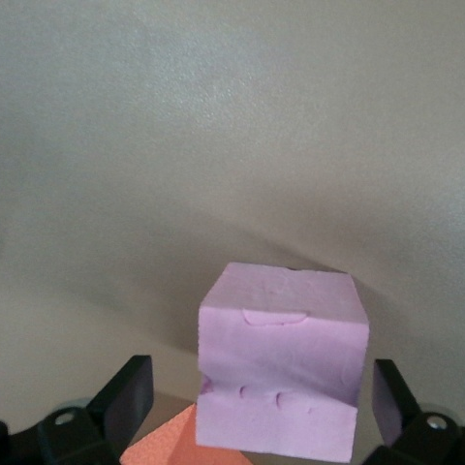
[request] How far is it, along the gripper's heading, from the fingertips to the orange block at pixel (x=170, y=445)?
[reply] In the gripper's forward direction, the gap from the tips to the orange block at pixel (x=170, y=445) measures 17 millimeters.
[request] The pink block at pixel (x=282, y=333): lateral and vertical shift needed to align the TCP?
[reply] Relative to where the gripper currently aims, the pink block at pixel (x=282, y=333) lies 9 millimeters right and 29 millimeters up.
[request] In the wrist view, how should the gripper be shifted to sit in line with the orange block at pixel (x=170, y=445)?
[reply] Lining up the fingers on the orange block at pixel (x=170, y=445) means moving them 47 millimeters left and 43 millimeters down.
